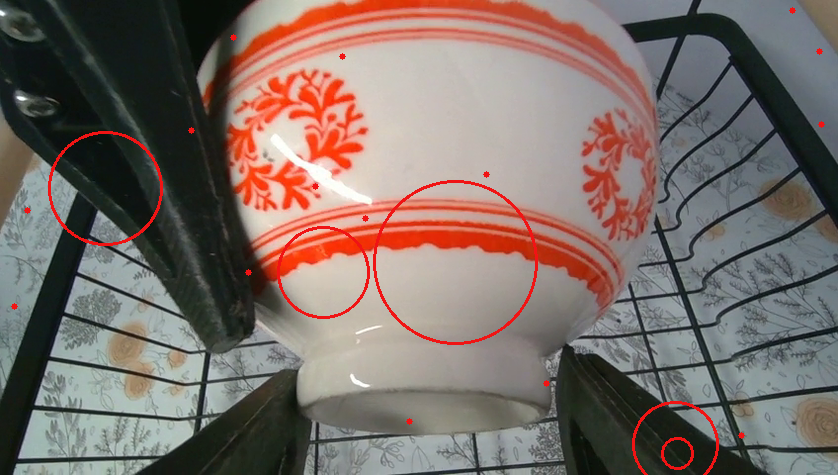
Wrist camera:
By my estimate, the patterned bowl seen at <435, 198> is 6.5 centimetres from the camera.
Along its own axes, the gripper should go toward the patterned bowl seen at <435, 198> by 0.1 centimetres to the right and 5.0 centimetres up.
